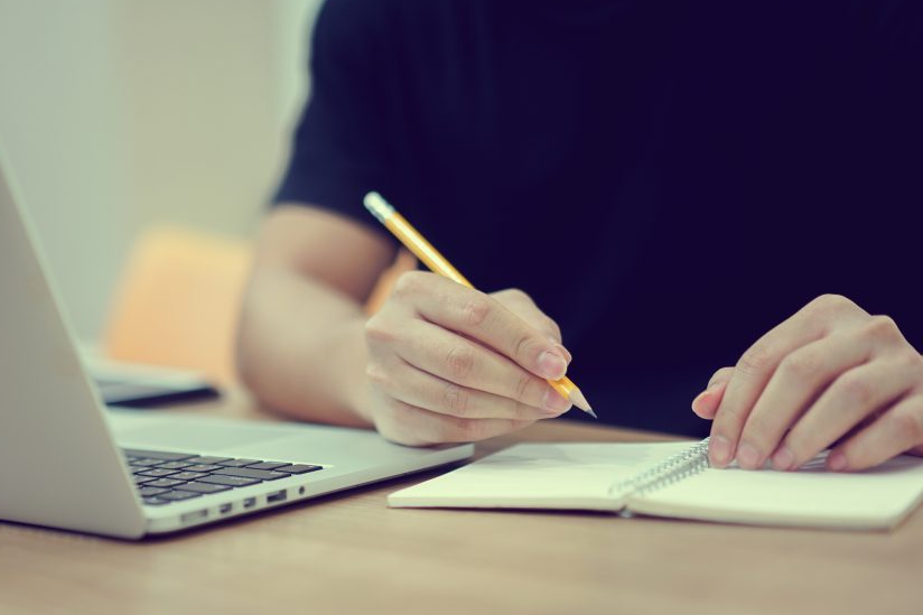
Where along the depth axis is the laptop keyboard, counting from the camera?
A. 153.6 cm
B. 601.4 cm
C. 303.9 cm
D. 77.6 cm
D
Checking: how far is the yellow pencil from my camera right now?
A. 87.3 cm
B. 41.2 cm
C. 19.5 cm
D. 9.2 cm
A
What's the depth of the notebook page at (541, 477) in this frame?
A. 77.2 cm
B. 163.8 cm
A
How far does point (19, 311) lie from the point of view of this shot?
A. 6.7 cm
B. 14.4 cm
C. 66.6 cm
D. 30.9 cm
C
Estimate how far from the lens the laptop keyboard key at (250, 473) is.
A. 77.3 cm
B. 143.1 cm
A
